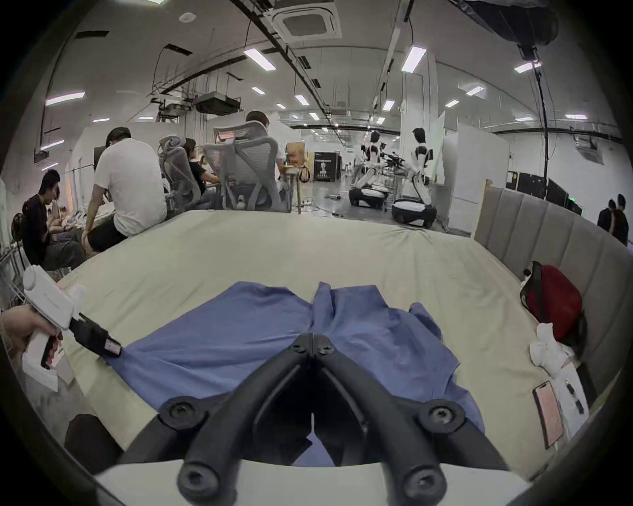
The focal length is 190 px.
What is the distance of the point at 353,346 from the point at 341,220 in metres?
0.795

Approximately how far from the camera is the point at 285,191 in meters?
1.451

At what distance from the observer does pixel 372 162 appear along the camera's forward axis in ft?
10.259

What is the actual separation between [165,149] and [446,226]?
3.691m

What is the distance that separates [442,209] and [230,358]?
11.398ft

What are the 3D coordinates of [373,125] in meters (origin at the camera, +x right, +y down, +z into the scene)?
(2.187, -4.946, 5.971)

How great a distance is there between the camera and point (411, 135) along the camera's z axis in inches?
167.74

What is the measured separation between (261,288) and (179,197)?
1566 mm

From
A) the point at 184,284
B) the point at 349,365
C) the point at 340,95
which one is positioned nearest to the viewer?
the point at 349,365

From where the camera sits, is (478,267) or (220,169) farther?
(220,169)

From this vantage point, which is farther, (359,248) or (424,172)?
(424,172)

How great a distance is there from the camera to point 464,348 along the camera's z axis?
269 mm

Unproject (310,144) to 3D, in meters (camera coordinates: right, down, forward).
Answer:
(-0.253, -4.266, 6.560)

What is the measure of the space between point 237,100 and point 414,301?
813.8cm

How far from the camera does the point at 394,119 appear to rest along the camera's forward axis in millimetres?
5500

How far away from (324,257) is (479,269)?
611 millimetres

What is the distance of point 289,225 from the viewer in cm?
88.6

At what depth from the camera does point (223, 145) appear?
873mm

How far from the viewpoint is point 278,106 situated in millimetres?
5918

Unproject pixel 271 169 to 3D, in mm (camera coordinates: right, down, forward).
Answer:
(-278, -523, 1074)

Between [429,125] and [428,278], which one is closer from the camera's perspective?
[428,278]

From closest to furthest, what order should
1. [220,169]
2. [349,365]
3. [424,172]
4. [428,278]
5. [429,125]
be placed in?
1. [349,365]
2. [428,278]
3. [220,169]
4. [424,172]
5. [429,125]

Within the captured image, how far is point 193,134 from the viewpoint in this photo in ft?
16.688
